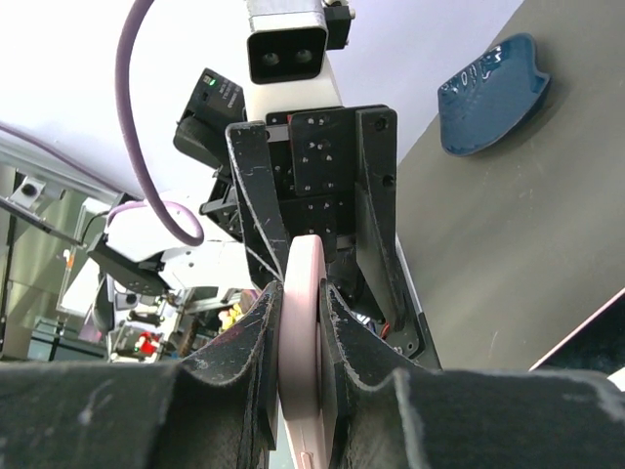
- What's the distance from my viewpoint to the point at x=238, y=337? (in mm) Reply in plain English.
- The range from the camera to the point at x=238, y=337 is 90 mm.
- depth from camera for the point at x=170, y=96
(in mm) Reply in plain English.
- Relative to the camera, the point at x=170, y=96 sits at a depth of 650 mm.
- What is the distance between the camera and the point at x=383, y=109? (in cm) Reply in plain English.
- The point at x=383, y=109 is at a depth of 21.3 cm.
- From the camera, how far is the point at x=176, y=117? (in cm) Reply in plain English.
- The estimated depth of the point at x=176, y=117 from the camera is 67.7 cm.
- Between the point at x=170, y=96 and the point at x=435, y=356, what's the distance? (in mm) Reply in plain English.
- The actual distance between the point at x=170, y=96 and the point at x=435, y=356 is close to 579 mm.
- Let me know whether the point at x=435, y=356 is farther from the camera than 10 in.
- yes
